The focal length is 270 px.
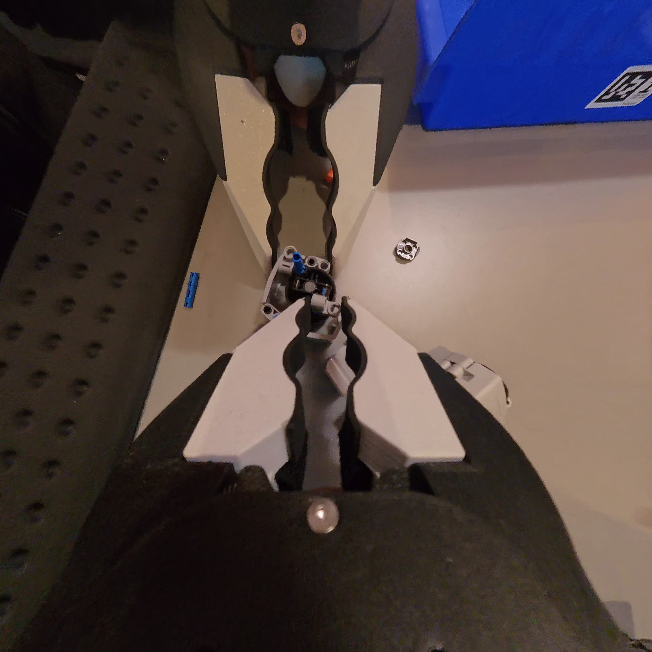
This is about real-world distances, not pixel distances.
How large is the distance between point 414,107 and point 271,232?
0.164 meters

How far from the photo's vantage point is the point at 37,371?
155mm

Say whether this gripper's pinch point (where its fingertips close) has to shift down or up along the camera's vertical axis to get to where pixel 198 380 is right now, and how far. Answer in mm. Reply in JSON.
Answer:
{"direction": "down", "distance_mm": 31}

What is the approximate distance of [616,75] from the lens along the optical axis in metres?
0.176

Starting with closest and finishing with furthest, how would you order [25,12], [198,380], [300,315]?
[198,380], [300,315], [25,12]

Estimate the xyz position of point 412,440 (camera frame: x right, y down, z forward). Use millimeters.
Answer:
(21, 28, 67)

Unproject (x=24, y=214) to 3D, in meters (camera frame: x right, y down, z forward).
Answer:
(-0.200, -0.074, 0.182)

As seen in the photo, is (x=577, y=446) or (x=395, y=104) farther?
(x=577, y=446)

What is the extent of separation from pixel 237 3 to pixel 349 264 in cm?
13.0

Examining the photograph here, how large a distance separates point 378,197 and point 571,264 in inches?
5.86

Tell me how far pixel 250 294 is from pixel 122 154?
12.2cm

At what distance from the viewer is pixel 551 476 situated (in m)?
0.175

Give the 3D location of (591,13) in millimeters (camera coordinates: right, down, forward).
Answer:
(133, -157, 138)

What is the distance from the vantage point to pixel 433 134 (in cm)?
21.3

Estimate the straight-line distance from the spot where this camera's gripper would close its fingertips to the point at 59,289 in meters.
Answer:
0.159

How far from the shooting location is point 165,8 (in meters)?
0.197

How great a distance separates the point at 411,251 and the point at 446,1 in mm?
227

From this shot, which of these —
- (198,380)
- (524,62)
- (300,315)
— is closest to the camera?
(198,380)

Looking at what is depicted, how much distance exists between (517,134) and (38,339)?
0.358m

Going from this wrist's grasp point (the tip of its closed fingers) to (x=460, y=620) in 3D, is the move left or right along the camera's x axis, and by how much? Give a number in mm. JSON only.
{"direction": "right", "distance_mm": 19}

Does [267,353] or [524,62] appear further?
[524,62]

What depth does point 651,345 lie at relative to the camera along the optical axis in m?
0.191

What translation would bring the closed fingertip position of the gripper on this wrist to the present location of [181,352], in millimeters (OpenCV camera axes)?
(-95, 32, 27)

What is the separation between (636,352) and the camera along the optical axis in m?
0.190

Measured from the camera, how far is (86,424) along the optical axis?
5.96 inches

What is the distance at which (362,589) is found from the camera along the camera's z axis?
0.135 feet

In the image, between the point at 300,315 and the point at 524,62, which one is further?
the point at 524,62
